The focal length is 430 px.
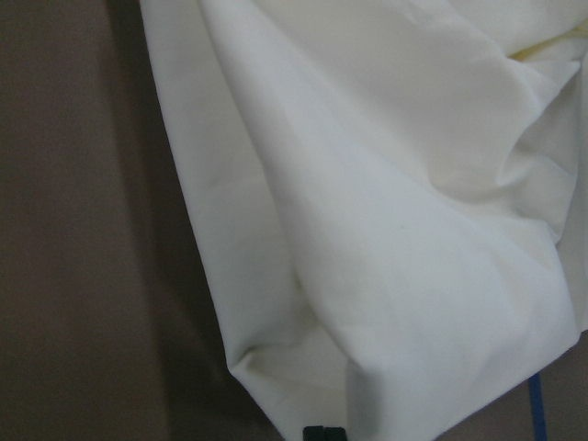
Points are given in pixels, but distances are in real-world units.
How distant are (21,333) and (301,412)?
0.103 meters

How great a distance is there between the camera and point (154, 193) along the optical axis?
162 millimetres

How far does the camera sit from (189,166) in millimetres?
169

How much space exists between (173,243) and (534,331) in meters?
0.166

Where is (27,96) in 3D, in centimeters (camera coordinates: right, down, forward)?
(-9.3, -4.4, 14.8)

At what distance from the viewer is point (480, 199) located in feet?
0.751

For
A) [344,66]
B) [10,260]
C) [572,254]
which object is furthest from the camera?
[572,254]

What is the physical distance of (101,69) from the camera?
160 millimetres

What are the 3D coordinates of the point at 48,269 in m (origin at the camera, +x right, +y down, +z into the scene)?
(-0.083, 0.016, 0.144)

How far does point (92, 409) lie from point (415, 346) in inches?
4.56

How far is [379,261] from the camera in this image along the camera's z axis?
6.37 inches

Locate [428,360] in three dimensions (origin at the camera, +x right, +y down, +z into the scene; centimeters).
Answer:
(5.1, 5.2, 16.2)

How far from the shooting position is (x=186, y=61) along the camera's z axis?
17.3 centimetres

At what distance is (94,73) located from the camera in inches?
6.23

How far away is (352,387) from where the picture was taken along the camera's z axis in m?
0.153

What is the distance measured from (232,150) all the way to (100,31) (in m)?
0.066

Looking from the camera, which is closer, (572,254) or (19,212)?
(19,212)

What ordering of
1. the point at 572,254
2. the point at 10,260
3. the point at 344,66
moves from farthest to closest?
the point at 572,254, the point at 344,66, the point at 10,260

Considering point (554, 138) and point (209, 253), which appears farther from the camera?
point (554, 138)

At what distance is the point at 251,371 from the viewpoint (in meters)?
0.166

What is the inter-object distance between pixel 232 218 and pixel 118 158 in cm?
4.8

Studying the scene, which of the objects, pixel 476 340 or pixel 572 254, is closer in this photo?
pixel 476 340

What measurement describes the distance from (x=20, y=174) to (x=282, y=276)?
0.102 m
